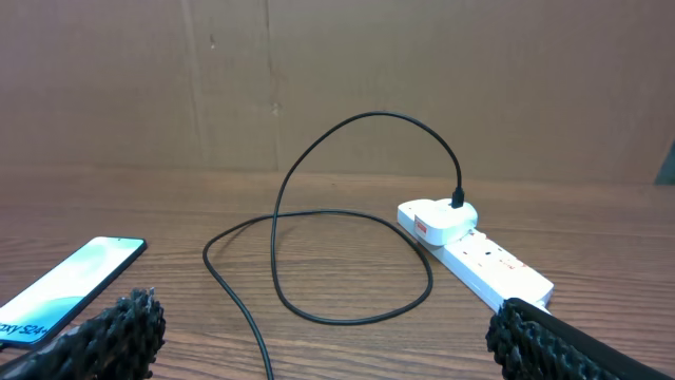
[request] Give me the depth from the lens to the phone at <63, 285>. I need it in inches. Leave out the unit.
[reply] 14.2
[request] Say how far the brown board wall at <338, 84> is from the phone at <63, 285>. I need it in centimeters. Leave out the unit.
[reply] 46.0
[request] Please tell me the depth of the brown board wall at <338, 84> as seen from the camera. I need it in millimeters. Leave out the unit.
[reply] 579
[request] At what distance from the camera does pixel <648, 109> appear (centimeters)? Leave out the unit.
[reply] 54.3
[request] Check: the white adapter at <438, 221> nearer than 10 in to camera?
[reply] No.
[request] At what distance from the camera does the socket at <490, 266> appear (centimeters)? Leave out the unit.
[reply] 35.5
